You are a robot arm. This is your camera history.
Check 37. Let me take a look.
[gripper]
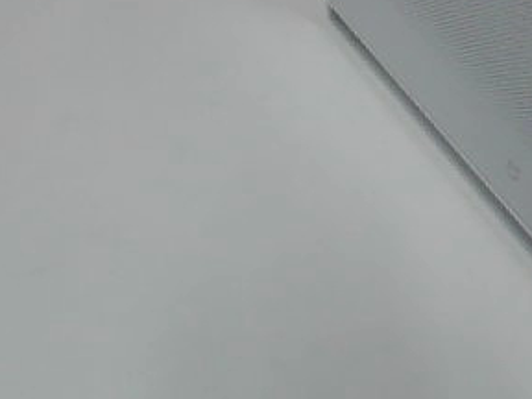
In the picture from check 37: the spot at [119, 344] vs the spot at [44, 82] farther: the spot at [44, 82]
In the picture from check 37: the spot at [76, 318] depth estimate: 41.1 centimeters
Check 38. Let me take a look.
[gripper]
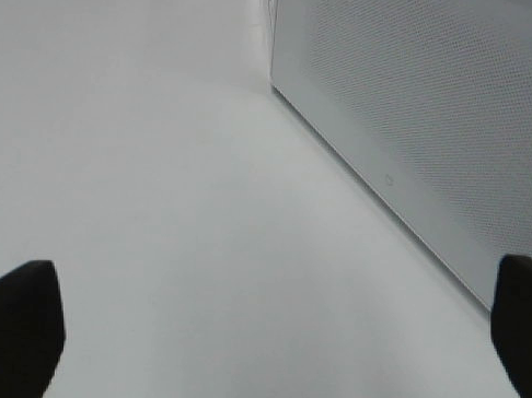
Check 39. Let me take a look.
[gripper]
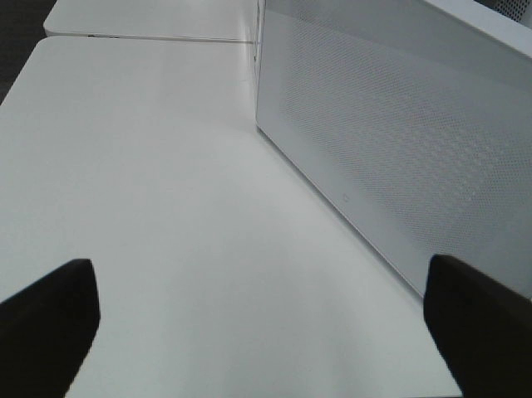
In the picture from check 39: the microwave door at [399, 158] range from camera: 34.1 centimeters
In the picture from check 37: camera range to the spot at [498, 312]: 40.5 centimeters
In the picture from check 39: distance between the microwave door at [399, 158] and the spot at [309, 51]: 13.5 centimeters
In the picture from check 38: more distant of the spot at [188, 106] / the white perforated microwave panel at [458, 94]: the spot at [188, 106]
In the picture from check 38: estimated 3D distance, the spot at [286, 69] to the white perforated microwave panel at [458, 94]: 20.5 centimeters
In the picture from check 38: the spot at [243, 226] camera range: 43.2 centimeters
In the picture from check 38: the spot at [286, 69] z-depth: 49.4 centimeters
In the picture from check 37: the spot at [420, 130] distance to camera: 47.4 centimeters
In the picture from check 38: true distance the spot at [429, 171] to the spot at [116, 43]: 37.0 centimeters
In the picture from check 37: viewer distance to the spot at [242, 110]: 48.5 centimeters
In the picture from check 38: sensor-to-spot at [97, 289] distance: 39.5 centimeters
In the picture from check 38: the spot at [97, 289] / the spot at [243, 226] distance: 11.5 centimeters
